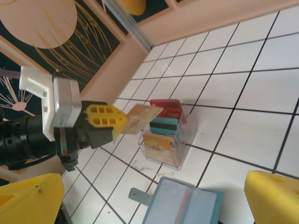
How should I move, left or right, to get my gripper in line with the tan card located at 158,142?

right

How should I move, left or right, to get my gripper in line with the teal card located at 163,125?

right

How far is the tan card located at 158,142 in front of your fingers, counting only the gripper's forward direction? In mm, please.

250 mm

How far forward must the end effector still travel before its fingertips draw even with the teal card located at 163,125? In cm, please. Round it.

27 cm

